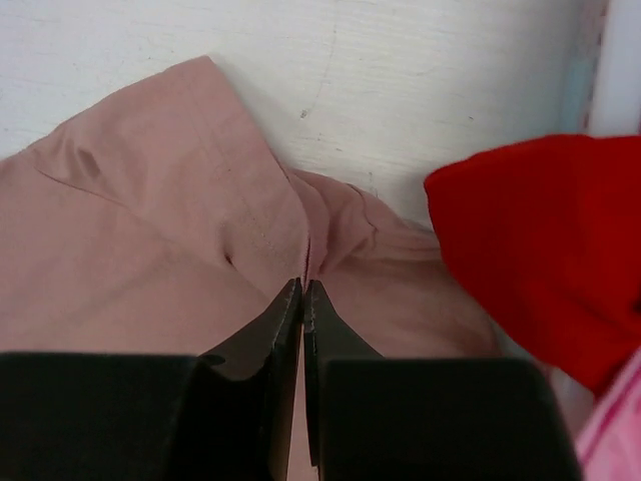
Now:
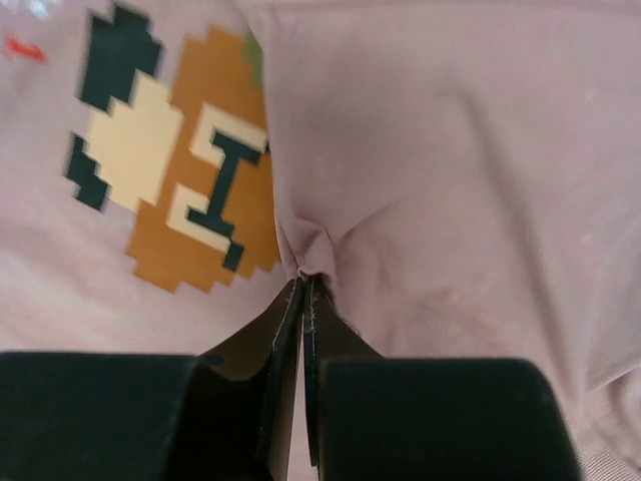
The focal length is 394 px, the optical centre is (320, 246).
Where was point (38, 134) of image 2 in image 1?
out of view
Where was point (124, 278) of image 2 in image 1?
out of view
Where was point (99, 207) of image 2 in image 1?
out of view
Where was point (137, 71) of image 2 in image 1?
out of view
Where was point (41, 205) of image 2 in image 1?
out of view
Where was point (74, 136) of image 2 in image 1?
out of view
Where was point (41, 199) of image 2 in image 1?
out of view
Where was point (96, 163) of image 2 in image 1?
out of view
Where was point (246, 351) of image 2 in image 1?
on the gripper
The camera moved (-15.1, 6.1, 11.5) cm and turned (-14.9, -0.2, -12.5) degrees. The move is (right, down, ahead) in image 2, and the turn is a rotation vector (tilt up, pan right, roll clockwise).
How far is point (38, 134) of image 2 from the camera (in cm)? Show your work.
In image 1: out of view, so can't triangulate
Depth by eye ≈ 15.6 cm
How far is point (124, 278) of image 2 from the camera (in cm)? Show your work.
In image 1: out of view, so can't triangulate
Depth by eye ≈ 17.4 cm
